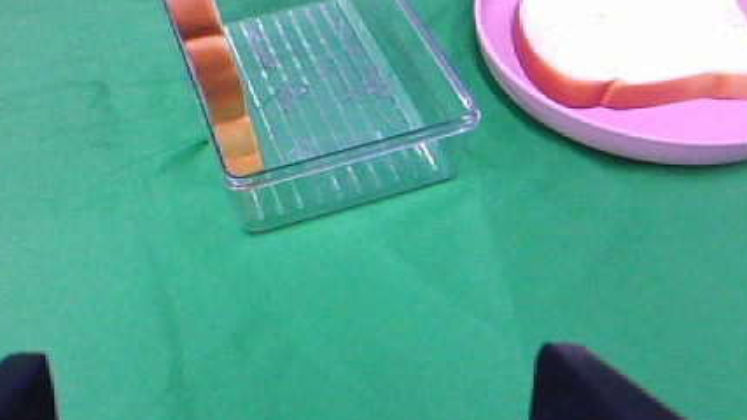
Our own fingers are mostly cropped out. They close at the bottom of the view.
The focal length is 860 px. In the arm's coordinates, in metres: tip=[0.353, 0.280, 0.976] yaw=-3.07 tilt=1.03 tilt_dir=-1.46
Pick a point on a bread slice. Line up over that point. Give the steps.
Bread slice: at (628, 37)
Spot straight below the gripper: below the picture
Gap right in the picture ≈ 0.186 m
Gap up in the picture ≈ 0.324 m
Picture right, in the arm's axes = (cos(yaw), sin(yaw)) = (cos(-3.07), sin(-3.07)) = (-0.997, -0.072)
Picture up, in the arm's axes = (-sin(yaw), cos(yaw)) = (0.072, -0.997)
Move = gap right × picture right + gap up × picture up = 0.186 × (-0.997, -0.072) + 0.324 × (0.072, -0.997) = (-0.162, -0.336) m
Goal = tip + move = (0.353, 0.280) + (-0.162, -0.336) = (0.191, -0.056) m
Distance to move = √((-0.162)² + (-0.336)²) = 0.373 m
Lined up already (within 0.02 m)? 0.373 ≥ 0.02, so no
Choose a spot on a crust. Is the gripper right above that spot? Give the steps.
Crust: at (565, 90)
Spot straight below the gripper: below the picture
Gap right in the picture ≈ 0.145 m
Gap up in the picture ≈ 0.290 m
Picture right, in the arm's axes = (cos(yaw), sin(yaw)) = (cos(-3.07), sin(-3.07)) = (-0.997, -0.072)
Picture up, in the arm's axes = (-sin(yaw), cos(yaw)) = (0.072, -0.997)
Move = gap right × picture right + gap up × picture up = 0.145 × (-0.997, -0.072) + 0.290 × (0.072, -0.997) = (-0.124, -0.300) m
Goal = tip + move = (0.353, 0.280) + (-0.124, -0.300) = (0.229, -0.020) m
Distance to move = √((-0.124)² + (-0.300)²) = 0.325 m
Lined up (within 0.02 m)? 0.325 ≥ 0.02, so no
